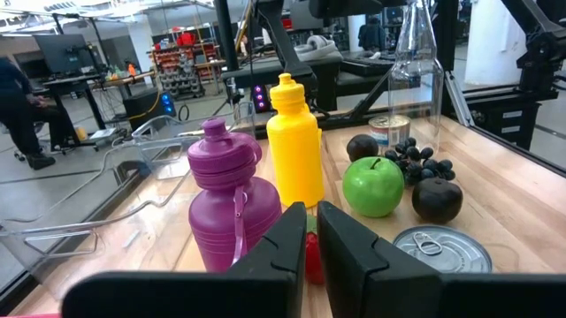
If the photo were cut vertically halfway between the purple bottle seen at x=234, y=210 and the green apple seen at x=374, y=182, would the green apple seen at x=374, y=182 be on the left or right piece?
right
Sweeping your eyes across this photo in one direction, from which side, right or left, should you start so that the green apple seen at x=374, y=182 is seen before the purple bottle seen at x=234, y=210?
right
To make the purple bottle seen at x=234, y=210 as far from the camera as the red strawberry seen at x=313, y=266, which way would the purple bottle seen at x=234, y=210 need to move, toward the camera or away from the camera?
away from the camera
